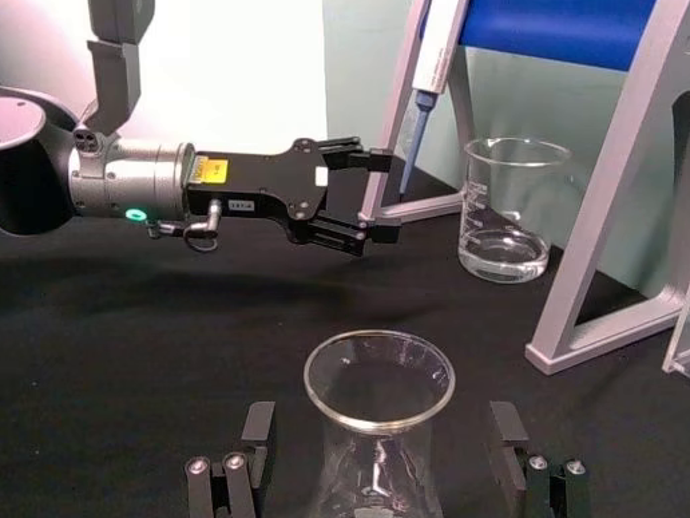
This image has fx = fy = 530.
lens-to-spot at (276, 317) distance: 44.3 cm
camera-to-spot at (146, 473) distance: 30.6 cm
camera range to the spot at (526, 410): 34.3 cm
